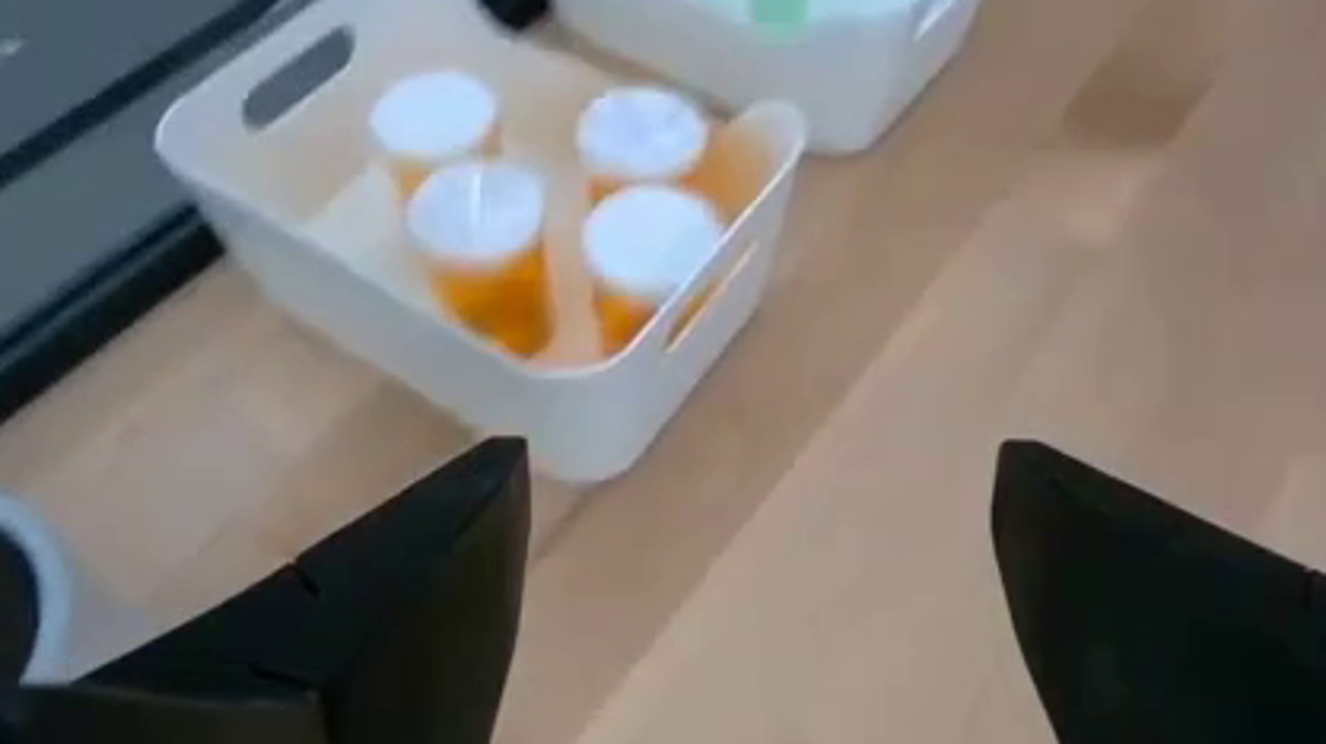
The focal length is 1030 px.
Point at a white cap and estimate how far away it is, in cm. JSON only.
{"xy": [440, 106], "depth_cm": 37.7}
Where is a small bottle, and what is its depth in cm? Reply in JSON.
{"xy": [650, 230], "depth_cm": 33.5}
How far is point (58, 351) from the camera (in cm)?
38.7
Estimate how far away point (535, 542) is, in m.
0.350
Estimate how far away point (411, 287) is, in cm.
40.9
